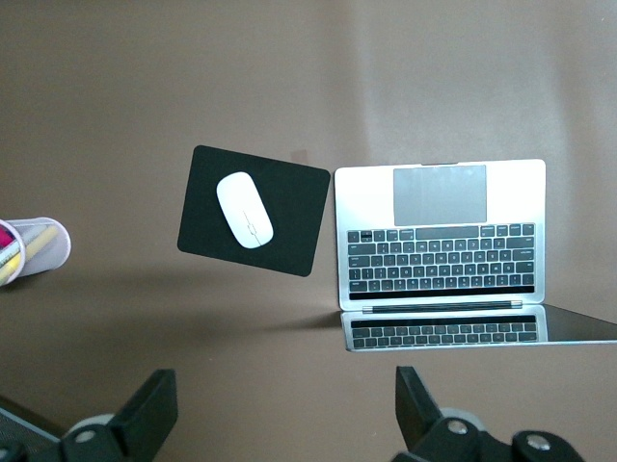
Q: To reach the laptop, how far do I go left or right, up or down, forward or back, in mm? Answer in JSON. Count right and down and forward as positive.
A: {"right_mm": 197, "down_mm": -17, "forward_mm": 383}
